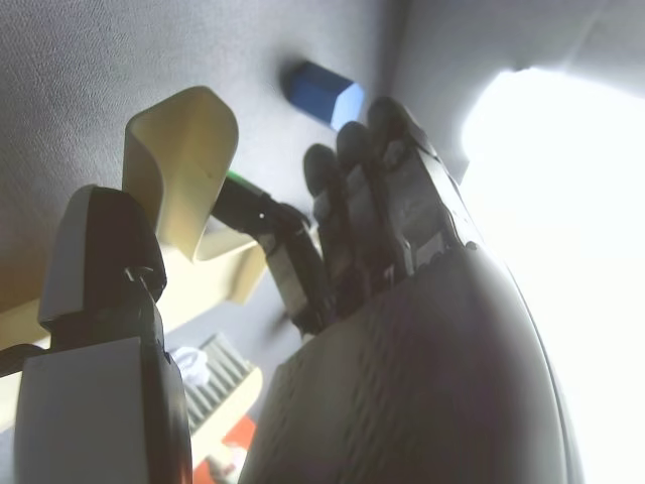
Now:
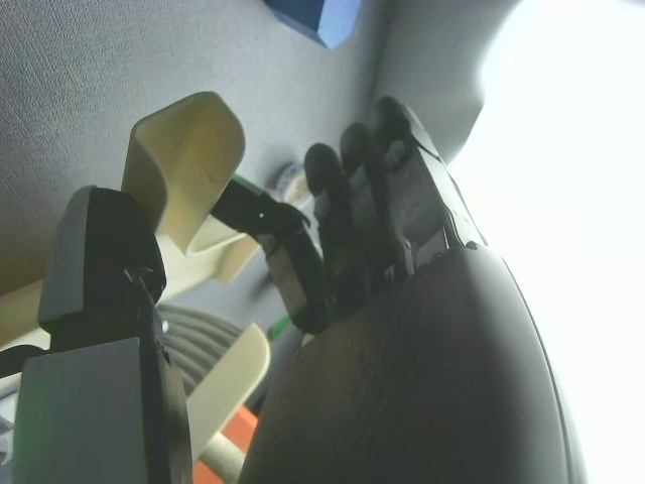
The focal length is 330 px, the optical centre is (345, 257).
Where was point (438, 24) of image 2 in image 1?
[428, 96]
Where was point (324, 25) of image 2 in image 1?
[335, 119]
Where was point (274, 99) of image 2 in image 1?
[293, 168]
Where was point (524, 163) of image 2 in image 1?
[511, 207]
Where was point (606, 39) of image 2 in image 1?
[569, 109]
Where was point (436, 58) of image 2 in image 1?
[428, 123]
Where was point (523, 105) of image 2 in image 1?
[505, 160]
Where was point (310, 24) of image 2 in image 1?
[324, 117]
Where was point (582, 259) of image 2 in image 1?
[572, 289]
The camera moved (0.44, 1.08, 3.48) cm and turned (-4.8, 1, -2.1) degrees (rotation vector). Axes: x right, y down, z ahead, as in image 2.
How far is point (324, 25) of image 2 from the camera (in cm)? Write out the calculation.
Same point in image 1: (335, 119)
Lens distortion: small
With the camera's turn undone = (335, 119) rotated by (4.8, -1, 2.1) degrees = (335, 85)
Disparity in y = 85 - 25 = 60 px
Pixels from centre = 85 - 257 = -172 px
Depth = (focal length × move down - pixels from centre × move ahead) / disparity = (330 × 1.08 - (-172) × 3.48) / 60 = (356.4 - (-598.56)) / 60 = 954.96 / 60 = 15.9 cm
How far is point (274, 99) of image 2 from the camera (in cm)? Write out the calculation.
Same point in image 1: (293, 168)
Lens distortion: small
With the camera's turn undone = (293, 168) rotated by (4.8, -1, 2.1) degrees = (290, 135)
Disparity in y = 135 - 99 = 36 px
Pixels from centre = 135 - 257 = -122 px
Depth = (focal length × move down - pixels from centre × move ahead) / disparity = (330 × 1.08 - (-122) × 3.48) / 36 = (356.4 - (-424.56)) / 36 = 780.96 / 36 = 21.7 cm
